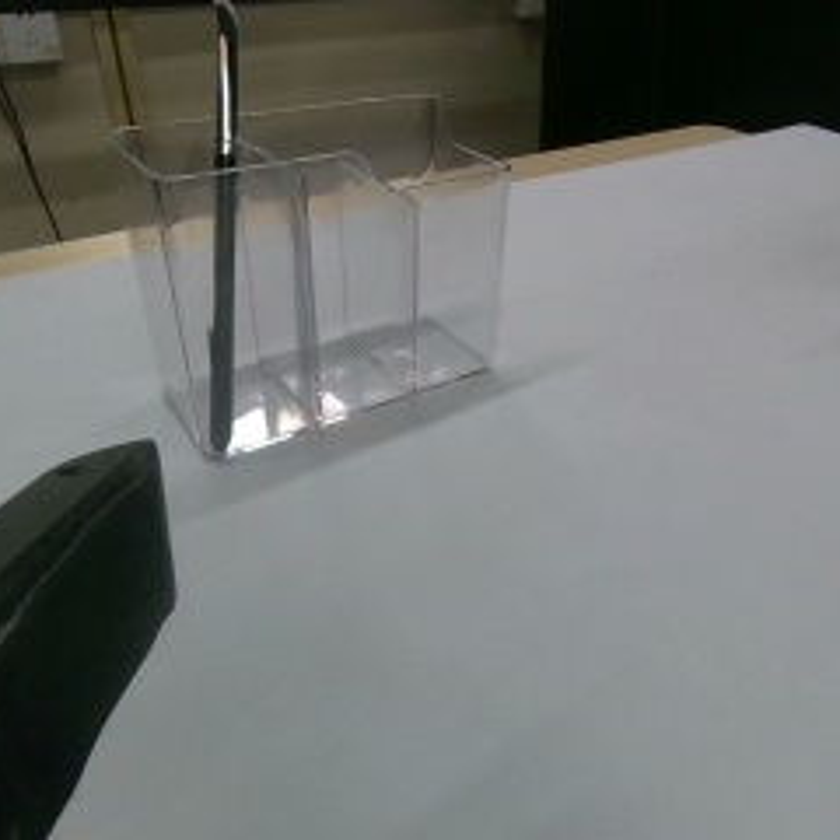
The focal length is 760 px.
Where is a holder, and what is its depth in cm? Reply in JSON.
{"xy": [365, 208], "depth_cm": 24.8}
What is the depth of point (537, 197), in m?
0.507
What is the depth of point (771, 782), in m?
0.178
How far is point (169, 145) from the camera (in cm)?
25.9
